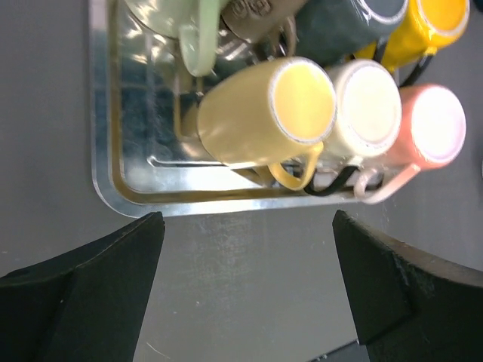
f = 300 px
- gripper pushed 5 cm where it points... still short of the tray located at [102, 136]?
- Yes
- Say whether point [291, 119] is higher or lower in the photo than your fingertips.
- Point [291, 119] is higher in the photo.
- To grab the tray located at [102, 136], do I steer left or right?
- My answer: left.
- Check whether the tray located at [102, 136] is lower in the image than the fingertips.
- No.
